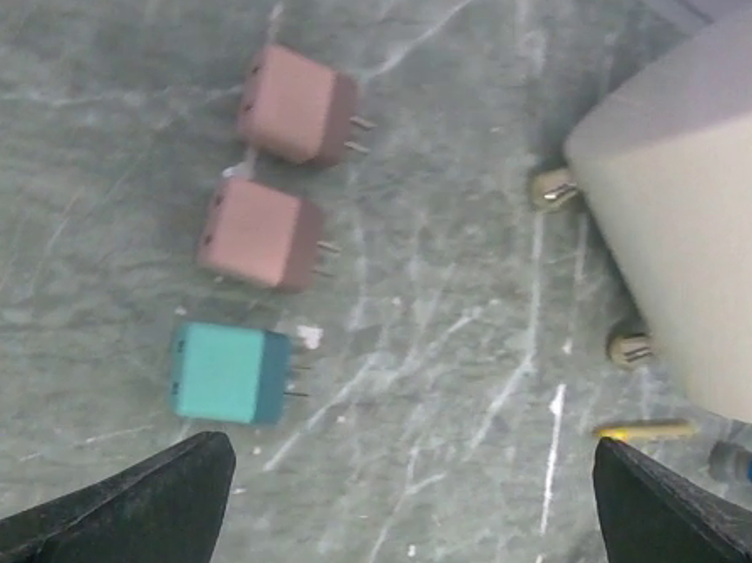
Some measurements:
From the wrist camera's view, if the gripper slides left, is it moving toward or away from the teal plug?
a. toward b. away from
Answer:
a.
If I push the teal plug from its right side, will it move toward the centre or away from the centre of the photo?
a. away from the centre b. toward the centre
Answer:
a.
